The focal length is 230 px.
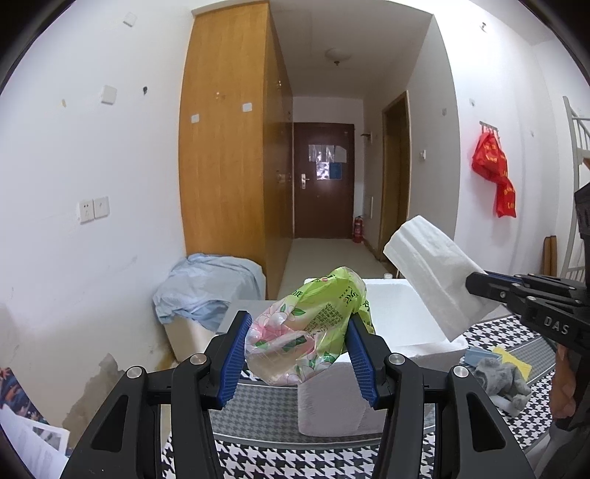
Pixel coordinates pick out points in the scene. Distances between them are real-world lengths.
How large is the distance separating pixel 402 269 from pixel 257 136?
1307 millimetres

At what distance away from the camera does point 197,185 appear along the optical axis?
1340 mm

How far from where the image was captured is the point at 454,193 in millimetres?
1222

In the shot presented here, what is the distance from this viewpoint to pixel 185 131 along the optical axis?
121.3 centimetres

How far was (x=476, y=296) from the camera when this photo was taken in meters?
0.153

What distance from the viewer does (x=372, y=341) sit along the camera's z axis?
90 mm

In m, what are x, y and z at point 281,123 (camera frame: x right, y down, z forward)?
(-0.157, -1.342, 2.006)

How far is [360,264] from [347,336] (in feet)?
9.266

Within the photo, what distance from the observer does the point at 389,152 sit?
8.017 feet

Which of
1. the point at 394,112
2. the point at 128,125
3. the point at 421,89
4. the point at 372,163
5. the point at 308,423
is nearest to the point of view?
the point at 308,423

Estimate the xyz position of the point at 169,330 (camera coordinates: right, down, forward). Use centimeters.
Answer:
(-72.5, 42.5, 110.3)

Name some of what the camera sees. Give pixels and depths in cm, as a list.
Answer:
- wooden wardrobe (229, 147): 125.4 cm

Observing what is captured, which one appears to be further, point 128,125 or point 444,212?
point 444,212

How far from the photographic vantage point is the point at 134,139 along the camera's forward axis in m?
0.817

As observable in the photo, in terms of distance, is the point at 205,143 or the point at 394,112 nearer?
the point at 205,143

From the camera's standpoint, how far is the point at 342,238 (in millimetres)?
3982

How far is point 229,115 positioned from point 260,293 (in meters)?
1.168

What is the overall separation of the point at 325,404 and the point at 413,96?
2348mm
